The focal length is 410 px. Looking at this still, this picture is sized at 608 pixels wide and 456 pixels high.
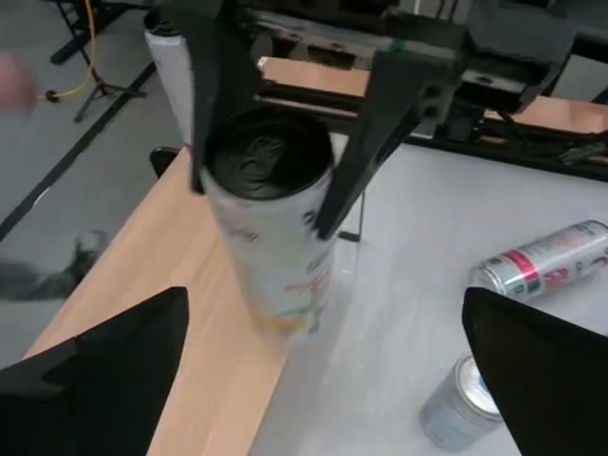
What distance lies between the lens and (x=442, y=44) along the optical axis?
0.498 ft

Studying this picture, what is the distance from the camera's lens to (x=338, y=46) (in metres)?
0.177

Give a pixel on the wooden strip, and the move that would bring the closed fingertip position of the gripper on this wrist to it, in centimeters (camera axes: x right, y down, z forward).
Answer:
[193,367], offset (-8.8, 8.5, 19.2)

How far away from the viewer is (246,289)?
226 millimetres

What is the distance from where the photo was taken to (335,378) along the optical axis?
0.439 metres

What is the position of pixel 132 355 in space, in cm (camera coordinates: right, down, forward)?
(-3.2, 2.4, 7.4)

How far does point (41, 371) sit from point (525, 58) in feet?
0.514

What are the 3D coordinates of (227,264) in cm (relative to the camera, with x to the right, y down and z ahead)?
(-6.8, 3.2, 35.8)

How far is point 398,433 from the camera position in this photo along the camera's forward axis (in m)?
0.404

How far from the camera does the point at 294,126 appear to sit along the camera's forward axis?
0.178 metres

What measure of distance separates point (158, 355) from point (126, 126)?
7.389ft

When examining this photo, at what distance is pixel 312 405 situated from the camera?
0.423m

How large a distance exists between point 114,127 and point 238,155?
2188mm

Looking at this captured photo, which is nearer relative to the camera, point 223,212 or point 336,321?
point 223,212

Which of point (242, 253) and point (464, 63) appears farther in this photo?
point (242, 253)

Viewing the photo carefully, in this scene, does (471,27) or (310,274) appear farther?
(310,274)

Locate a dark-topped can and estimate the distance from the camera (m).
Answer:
[271,241], 0.176 m

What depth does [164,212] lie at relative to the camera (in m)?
0.397

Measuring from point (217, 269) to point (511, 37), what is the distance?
0.279 metres
